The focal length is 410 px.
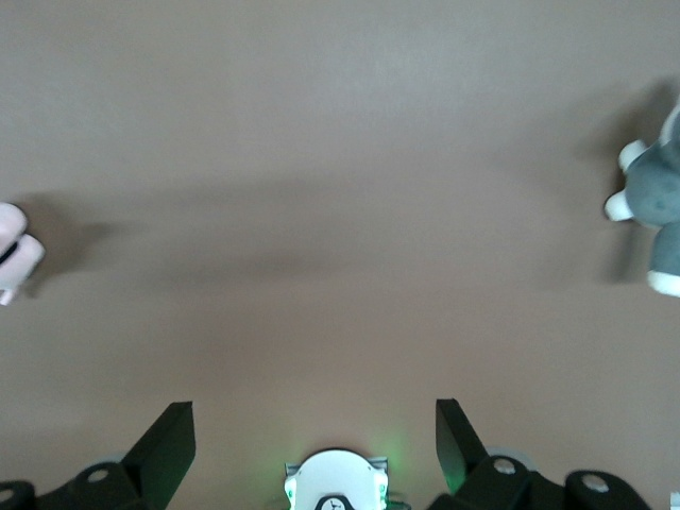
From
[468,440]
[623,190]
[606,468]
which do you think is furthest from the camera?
[606,468]

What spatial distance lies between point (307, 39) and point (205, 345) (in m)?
0.485

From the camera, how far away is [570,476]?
0.099m

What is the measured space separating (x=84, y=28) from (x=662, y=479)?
3.960ft

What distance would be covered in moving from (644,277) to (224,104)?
687 mm

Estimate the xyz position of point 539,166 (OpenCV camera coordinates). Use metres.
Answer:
(0.282, -0.130, 0.587)

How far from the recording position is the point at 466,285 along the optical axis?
25.38 inches

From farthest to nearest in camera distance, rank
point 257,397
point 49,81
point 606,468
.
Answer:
point 606,468 > point 257,397 > point 49,81

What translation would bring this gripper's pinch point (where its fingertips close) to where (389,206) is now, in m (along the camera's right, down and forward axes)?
(0.079, -0.133, 0.440)

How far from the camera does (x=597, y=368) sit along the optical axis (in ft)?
2.284

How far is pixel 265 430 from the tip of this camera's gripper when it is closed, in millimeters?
631

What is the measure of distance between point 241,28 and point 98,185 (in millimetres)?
299

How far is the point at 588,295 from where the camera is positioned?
0.653 m

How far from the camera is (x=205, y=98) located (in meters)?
0.552

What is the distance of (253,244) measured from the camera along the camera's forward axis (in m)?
0.619

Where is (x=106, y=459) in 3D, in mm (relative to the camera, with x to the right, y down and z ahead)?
(-431, 371, 745)

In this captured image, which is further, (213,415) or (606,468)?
(606,468)

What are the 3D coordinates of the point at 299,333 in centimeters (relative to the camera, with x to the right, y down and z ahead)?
(-7.0, 12.4, 66.7)

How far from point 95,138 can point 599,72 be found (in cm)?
69.6

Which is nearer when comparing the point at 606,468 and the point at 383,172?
the point at 383,172

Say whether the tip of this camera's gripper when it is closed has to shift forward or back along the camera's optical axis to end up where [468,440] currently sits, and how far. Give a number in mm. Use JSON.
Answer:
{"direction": "back", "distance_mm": 46}

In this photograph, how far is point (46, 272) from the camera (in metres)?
0.627

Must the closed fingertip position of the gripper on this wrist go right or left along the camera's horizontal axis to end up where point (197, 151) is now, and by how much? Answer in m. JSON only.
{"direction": "left", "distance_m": 0.193}

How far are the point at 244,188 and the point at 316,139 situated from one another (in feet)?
0.406

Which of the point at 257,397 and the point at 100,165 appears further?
the point at 257,397

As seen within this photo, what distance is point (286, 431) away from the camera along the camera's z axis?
73.0 centimetres

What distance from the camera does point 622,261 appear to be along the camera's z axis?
2.085 feet
